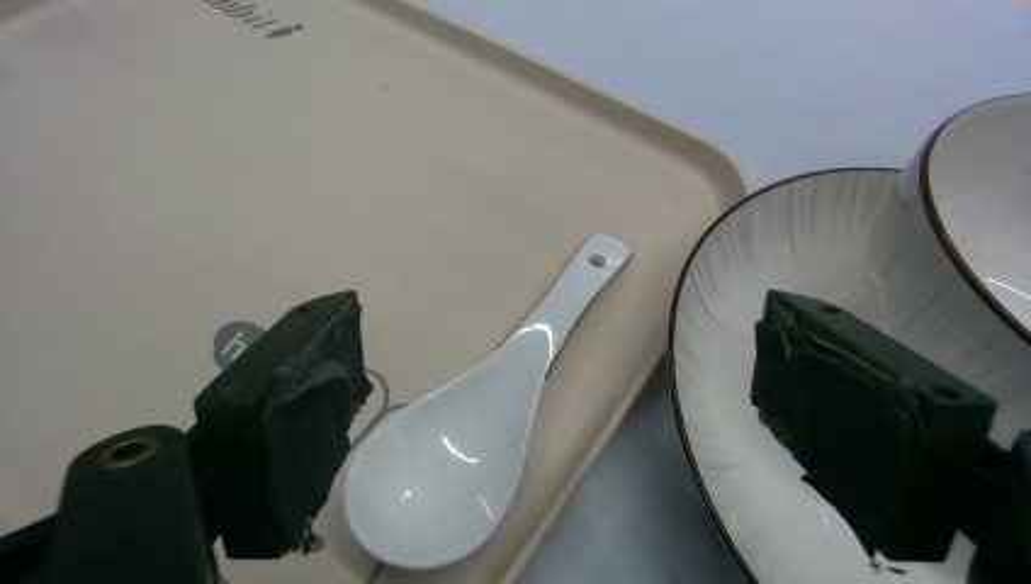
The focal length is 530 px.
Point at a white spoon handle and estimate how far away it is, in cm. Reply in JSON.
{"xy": [599, 261], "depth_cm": 20.3}
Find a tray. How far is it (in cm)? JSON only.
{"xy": [256, 164], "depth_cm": 23.1}
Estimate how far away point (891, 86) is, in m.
0.273
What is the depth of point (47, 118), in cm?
24.4
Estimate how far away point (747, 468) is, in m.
0.157
